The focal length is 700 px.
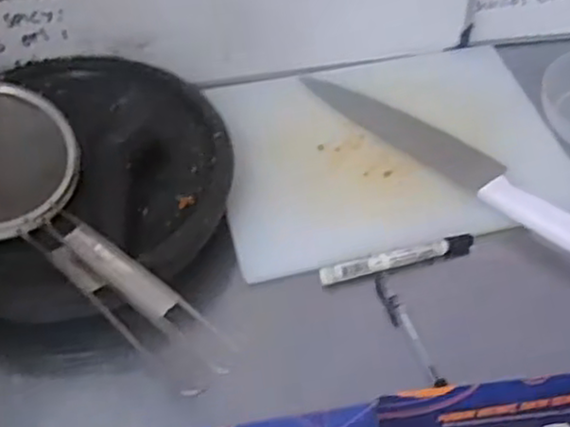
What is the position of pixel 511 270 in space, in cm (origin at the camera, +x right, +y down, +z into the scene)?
(20.8, 5.2, 63.1)

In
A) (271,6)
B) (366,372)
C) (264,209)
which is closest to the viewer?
(366,372)

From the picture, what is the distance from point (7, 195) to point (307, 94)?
1.039ft

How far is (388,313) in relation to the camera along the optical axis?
1.960 feet

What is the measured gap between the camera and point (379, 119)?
729 millimetres

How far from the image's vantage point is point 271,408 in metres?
0.58

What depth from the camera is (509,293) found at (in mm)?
623

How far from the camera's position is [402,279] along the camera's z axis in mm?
616

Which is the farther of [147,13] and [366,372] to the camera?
[147,13]

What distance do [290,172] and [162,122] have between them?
0.13 m

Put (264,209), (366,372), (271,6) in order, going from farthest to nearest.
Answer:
(271,6), (264,209), (366,372)

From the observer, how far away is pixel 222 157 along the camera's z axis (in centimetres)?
64.4

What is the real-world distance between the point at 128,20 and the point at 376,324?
0.40 m

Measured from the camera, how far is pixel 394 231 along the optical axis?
2.119 feet

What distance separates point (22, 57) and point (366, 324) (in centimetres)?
43.5

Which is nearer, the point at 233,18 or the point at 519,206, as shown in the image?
the point at 519,206

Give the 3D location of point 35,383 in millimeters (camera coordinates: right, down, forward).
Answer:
(-200, 136, 574)

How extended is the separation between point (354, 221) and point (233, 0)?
26.7 centimetres

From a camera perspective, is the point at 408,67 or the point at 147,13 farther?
the point at 408,67

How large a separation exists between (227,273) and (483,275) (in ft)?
0.76

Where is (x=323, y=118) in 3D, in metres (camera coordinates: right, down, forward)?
(0.041, -0.099, 0.726)

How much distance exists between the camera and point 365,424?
0.38 meters

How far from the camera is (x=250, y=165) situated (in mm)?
685
